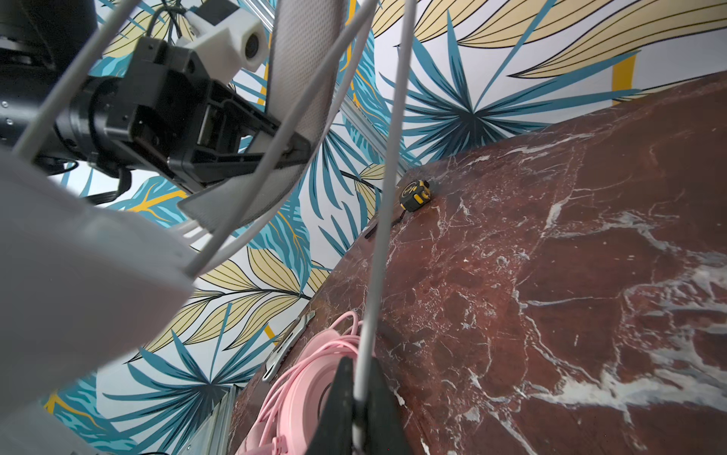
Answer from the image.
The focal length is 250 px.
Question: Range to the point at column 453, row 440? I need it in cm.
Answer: Roughly 20.5 centimetres from the viewpoint.

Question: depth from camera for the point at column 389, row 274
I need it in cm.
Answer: It's 44.1 centimetres away.

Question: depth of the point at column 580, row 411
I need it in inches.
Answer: It's about 6.4 inches away.

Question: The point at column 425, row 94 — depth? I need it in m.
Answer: Roughly 0.531 metres from the viewpoint.

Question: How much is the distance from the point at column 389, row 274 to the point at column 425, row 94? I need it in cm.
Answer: The distance is about 35.5 centimetres.

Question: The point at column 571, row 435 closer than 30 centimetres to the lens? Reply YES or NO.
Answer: YES

